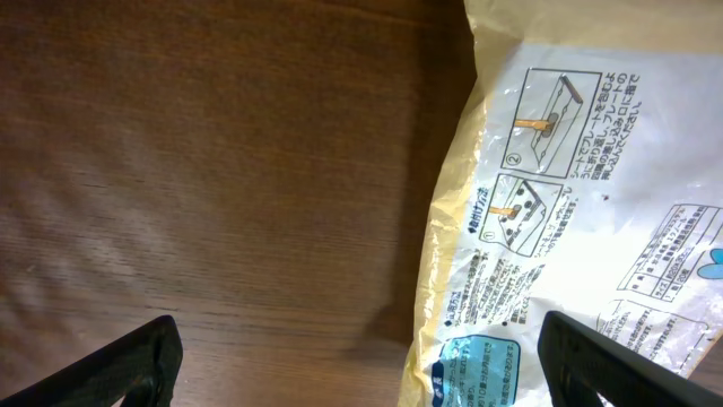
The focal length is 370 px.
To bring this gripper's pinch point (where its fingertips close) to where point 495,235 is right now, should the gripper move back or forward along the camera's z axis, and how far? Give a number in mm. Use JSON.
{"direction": "forward", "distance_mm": 31}

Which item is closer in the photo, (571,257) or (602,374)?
(602,374)

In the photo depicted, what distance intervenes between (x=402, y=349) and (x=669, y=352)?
0.381 feet

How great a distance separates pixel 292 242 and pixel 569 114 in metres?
0.12

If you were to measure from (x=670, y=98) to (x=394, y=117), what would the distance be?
0.277 feet

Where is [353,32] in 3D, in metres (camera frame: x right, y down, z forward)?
(-0.003, -0.062, 0.131)

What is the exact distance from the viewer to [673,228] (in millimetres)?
120

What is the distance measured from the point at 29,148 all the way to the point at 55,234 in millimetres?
43

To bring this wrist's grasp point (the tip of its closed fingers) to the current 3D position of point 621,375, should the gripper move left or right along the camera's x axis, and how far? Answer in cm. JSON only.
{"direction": "right", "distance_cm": 4.9}

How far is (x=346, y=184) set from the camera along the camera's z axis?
157 millimetres

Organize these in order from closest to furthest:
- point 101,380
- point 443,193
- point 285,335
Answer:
point 101,380 < point 443,193 < point 285,335

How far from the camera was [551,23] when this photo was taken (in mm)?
98

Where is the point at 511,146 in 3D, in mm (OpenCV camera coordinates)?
(45, -18, 111)

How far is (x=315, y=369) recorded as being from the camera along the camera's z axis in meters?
0.21

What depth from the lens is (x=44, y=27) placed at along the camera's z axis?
0.13 m

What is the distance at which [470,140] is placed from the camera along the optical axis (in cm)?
11.3

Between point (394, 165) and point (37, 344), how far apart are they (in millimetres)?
225

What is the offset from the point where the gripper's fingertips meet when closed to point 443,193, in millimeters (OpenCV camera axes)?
(28, -37, 28)

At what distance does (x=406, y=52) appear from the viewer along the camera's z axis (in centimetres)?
13.3

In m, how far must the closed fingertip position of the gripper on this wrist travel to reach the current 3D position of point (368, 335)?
0.10

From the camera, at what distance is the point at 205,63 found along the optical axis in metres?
0.14

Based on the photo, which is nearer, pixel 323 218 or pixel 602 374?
pixel 602 374

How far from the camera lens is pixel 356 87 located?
13.9 centimetres

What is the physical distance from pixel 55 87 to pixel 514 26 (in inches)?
6.58

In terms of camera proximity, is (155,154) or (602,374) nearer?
(602,374)

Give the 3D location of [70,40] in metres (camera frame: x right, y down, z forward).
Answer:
(-0.108, -0.061, 0.134)

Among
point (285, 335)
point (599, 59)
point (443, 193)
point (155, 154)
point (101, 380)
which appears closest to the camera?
point (101, 380)
